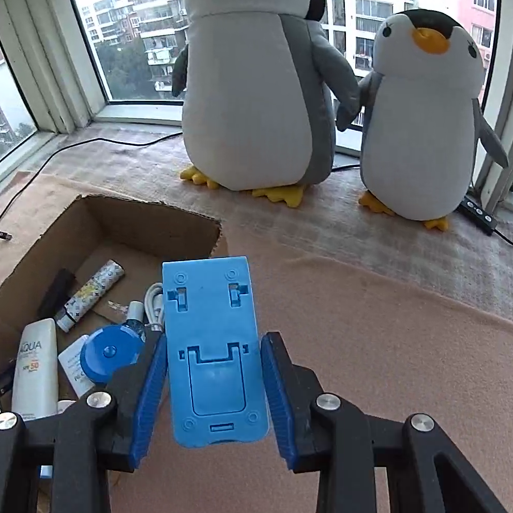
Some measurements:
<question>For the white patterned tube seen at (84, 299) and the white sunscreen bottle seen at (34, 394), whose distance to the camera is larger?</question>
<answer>the white patterned tube</answer>
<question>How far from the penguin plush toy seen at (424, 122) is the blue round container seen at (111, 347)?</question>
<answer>approximately 12.3 inches</answer>
